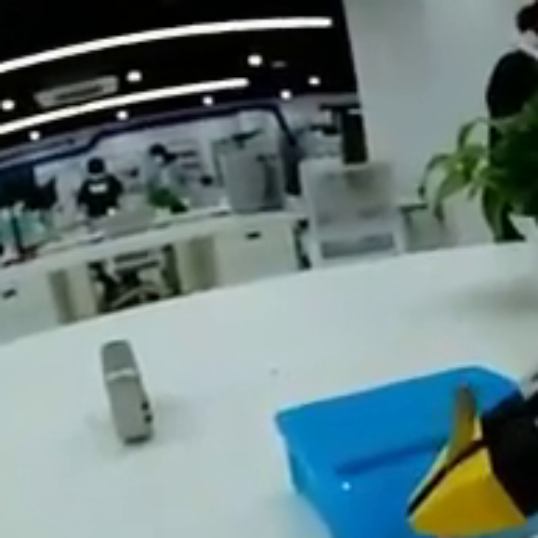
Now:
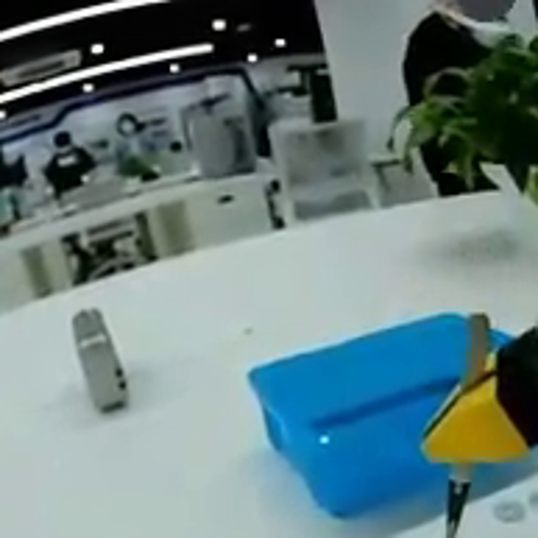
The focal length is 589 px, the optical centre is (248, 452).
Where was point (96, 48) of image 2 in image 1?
[132, 76]
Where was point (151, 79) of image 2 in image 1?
[185, 110]
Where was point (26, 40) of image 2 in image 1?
[64, 63]
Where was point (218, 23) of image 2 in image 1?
[254, 58]
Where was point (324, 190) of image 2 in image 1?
[352, 232]
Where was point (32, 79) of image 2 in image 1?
[68, 102]
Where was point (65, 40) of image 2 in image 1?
[102, 65]
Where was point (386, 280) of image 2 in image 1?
[411, 327]
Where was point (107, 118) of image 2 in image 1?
[139, 147]
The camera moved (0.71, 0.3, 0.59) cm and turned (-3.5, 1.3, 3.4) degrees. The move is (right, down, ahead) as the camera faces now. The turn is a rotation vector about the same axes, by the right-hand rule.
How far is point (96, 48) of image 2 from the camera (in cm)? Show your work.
In image 1: (132, 76)
Lens distortion: too large to triangulate
Depth ≈ 438.3 cm
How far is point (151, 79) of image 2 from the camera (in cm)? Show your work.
In image 1: (185, 110)
Lens distortion: too large to triangulate
Depth ≈ 468.0 cm
